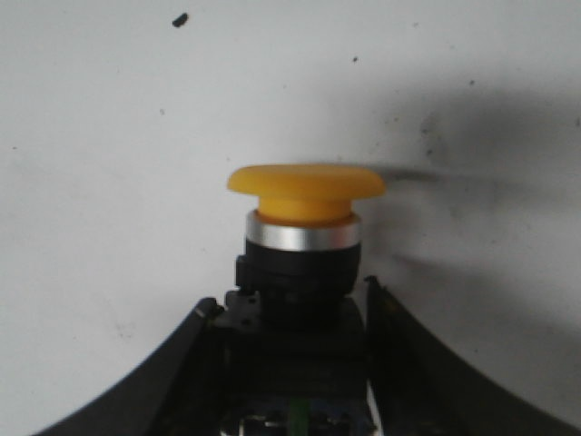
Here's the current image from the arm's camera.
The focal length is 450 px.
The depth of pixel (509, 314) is 135 millimeters.
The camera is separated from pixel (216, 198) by 154 millimeters.
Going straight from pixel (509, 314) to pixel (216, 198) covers 99 millimeters.
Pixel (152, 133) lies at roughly 157 millimeters from the camera.
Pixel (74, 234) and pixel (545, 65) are 166 millimeters apart.
